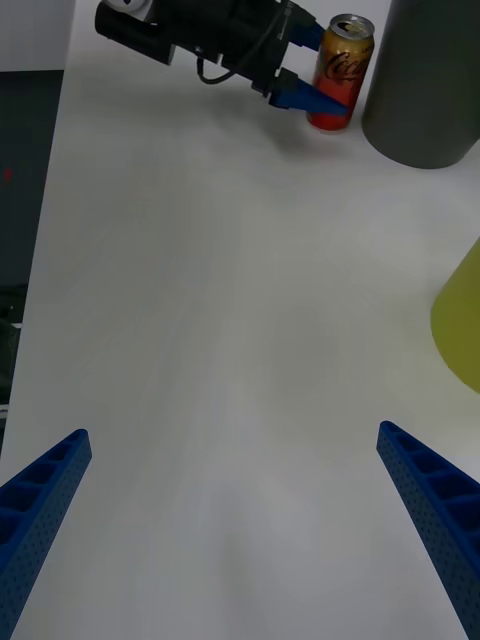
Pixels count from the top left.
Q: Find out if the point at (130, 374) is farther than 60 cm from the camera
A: no
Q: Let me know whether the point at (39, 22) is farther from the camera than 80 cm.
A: yes
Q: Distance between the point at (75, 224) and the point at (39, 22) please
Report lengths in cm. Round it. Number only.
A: 167
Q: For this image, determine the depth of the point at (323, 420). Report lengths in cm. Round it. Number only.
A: 34
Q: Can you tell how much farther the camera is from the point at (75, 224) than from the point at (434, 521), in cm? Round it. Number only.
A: 28
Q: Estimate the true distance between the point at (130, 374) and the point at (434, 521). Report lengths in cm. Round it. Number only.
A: 27
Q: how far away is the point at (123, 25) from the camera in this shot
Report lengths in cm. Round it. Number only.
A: 36
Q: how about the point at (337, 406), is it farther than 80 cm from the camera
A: no
